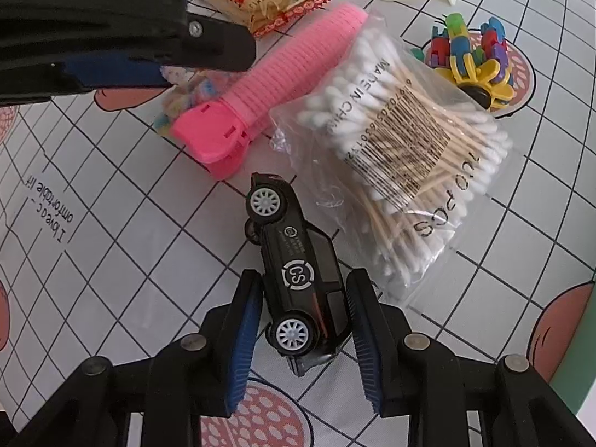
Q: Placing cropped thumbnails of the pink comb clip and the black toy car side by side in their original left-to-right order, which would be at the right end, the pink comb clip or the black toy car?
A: the black toy car
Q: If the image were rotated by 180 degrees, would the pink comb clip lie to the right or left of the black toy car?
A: right
